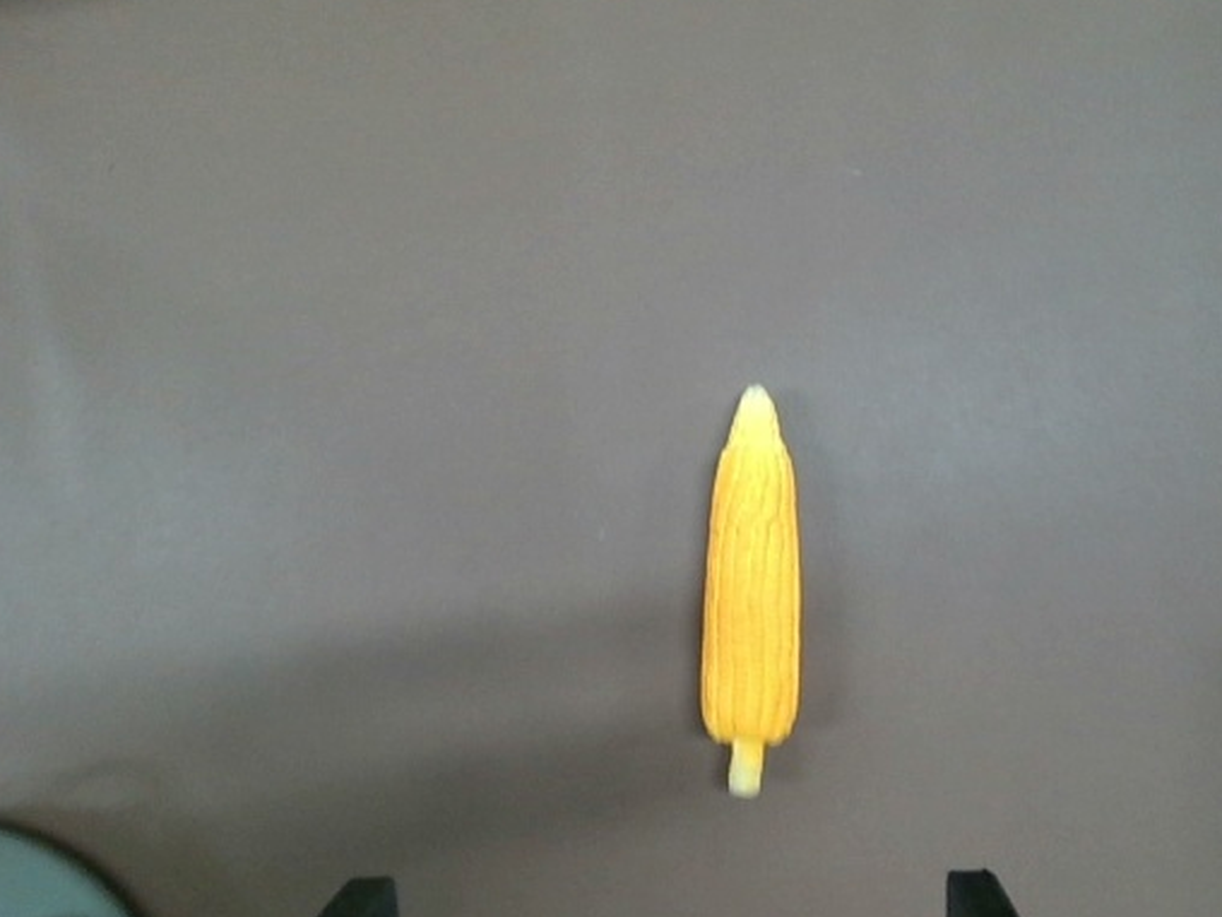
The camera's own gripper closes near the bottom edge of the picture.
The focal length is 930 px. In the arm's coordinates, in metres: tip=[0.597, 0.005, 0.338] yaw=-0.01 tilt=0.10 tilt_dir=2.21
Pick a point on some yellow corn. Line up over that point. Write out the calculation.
Yellow corn: pixel (749, 672)
Where the gripper would land: (748, 642)
Error right in the image ~ 0.001 m
Error up in the image ~ -0.016 m
Image right, in the arm's axes = (cos(yaw), sin(yaw)) = (cos(-0.01), sin(-0.01)) = (1.000, -0.010)
Image up, in the arm's axes = (-sin(yaw), cos(yaw)) = (0.010, 1.000)
Move = error right * image right + error up * image up = 0.001 * (1.000, -0.010) + (-0.016) * (0.010, 1.000) = (0.001, -0.016) m
New position = tip + move = (0.597, 0.005) + (0.001, -0.016) = (0.598, -0.011) m
Length of the move = sqrt(0.001**2 + (-0.016)**2) = 0.016 m
Lined up to begin with (within 0.02 m)? 0.016 < 0.02, so yes
